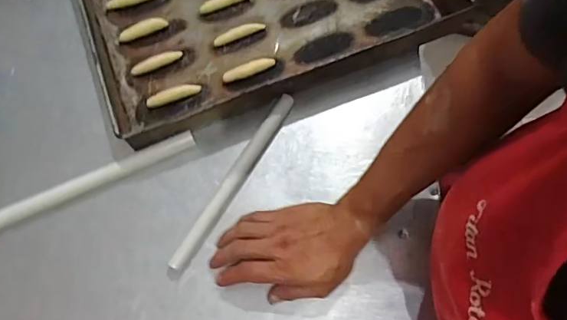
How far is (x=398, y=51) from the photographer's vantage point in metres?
0.66

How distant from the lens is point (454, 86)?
1.453 feet

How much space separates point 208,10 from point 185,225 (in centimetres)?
32.6

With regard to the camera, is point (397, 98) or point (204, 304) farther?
point (397, 98)

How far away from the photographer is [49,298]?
61.8 cm

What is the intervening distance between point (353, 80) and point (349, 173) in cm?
13.2

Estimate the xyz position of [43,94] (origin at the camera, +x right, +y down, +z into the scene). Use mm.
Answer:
(-349, -96, 700)

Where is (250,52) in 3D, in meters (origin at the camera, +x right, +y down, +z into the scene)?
(-0.049, -0.157, 0.702)

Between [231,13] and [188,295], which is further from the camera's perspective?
[231,13]

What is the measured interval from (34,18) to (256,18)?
34.5cm

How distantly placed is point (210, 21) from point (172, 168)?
23.4 cm

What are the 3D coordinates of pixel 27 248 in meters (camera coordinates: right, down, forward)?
(-0.336, 0.115, 0.635)

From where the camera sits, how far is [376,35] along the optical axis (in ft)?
2.30

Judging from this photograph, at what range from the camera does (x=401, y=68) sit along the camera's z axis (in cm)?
67.4

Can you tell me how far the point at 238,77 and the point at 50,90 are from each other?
0.909 ft

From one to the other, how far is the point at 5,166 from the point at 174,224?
0.26 metres

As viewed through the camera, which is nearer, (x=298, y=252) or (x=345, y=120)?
(x=298, y=252)

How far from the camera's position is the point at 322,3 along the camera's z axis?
0.73m

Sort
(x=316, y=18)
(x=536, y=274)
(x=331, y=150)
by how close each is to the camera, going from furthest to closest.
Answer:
(x=316, y=18)
(x=331, y=150)
(x=536, y=274)

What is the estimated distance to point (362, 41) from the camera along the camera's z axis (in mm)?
701

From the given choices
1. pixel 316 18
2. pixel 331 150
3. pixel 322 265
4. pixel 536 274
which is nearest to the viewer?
pixel 536 274

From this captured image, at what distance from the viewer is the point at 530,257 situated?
284 millimetres

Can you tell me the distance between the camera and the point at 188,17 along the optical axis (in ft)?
2.38
